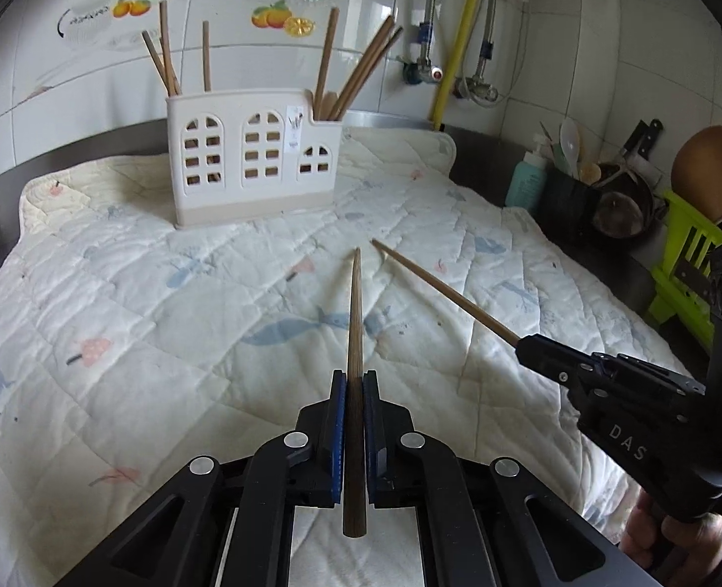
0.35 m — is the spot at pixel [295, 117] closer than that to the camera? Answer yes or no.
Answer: yes
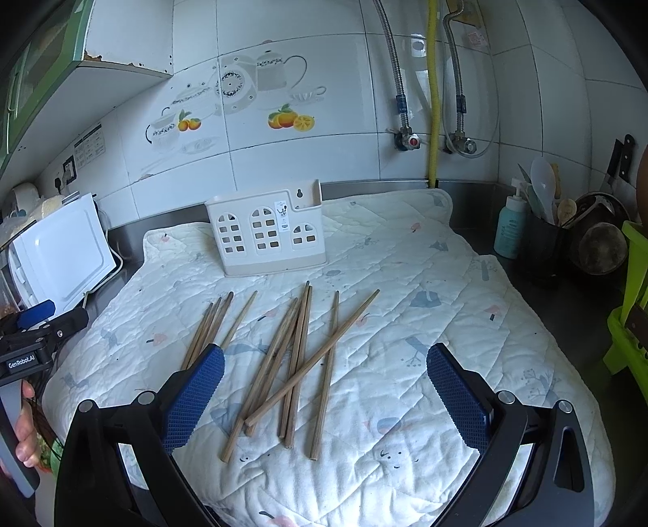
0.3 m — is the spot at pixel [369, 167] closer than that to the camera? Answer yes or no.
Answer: no
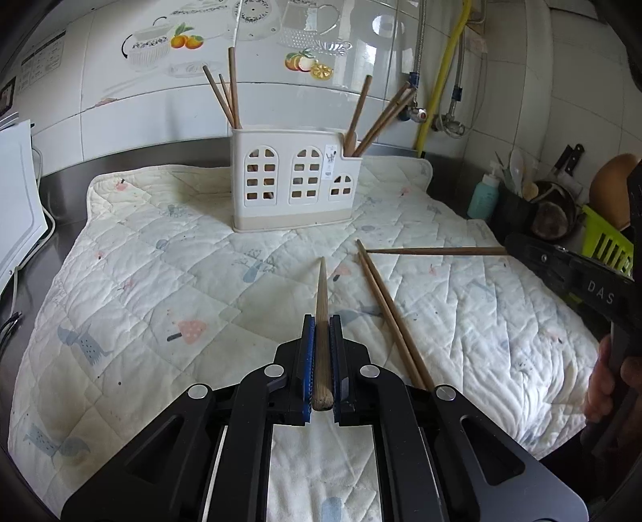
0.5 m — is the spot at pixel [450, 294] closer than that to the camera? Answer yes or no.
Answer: yes
